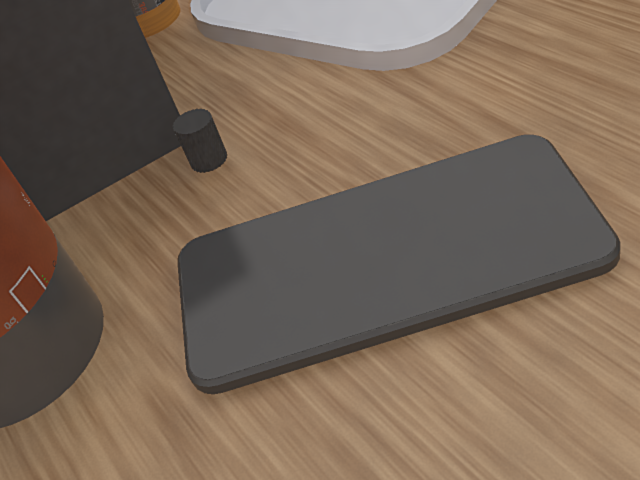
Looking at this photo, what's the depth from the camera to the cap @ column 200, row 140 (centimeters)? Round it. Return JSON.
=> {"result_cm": 35}
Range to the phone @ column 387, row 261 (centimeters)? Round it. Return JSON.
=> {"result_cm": 28}
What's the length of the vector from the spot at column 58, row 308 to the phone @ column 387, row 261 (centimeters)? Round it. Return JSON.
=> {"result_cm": 12}
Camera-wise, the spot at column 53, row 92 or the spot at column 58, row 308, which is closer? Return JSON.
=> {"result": "spot at column 58, row 308"}
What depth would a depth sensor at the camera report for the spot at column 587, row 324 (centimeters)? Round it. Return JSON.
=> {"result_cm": 25}
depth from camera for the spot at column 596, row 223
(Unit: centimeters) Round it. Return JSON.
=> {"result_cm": 27}
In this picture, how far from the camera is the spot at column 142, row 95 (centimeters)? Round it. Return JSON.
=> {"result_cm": 35}
